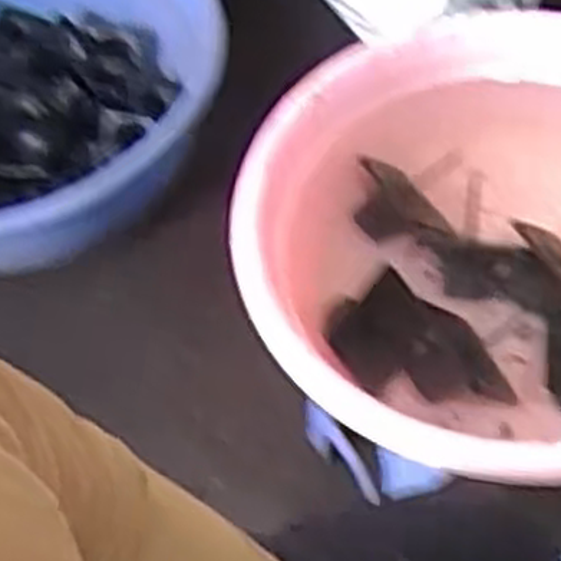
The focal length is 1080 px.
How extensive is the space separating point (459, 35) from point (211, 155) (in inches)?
24.16

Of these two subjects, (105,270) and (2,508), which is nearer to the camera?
(2,508)

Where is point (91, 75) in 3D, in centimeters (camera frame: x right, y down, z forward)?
(-29.7, -32.2, 169.6)

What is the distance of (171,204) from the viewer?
1495mm

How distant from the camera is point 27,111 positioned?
66.79 inches

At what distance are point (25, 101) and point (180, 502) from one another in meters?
1.332

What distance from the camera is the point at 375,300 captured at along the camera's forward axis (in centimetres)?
87.6

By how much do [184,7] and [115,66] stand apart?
0.142 metres

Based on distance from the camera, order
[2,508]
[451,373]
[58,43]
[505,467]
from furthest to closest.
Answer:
[58,43] > [451,373] > [505,467] > [2,508]

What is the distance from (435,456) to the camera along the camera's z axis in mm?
727

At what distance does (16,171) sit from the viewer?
1575 mm

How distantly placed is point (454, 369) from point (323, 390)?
13.6 centimetres

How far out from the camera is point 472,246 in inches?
35.66

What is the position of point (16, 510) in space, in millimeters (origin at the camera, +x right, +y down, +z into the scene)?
(-63, 55, 261)

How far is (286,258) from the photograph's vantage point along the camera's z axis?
945 mm

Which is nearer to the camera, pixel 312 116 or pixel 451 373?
pixel 451 373

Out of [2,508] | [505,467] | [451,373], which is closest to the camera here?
[2,508]

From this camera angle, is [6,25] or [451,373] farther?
[6,25]

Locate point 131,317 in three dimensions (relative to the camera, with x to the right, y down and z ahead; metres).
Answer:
(-0.208, 0.052, 1.517)

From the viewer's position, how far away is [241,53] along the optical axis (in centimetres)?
178.6

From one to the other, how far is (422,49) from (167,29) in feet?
2.670

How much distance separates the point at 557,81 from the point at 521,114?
0.140 ft

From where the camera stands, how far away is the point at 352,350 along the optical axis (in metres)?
0.876
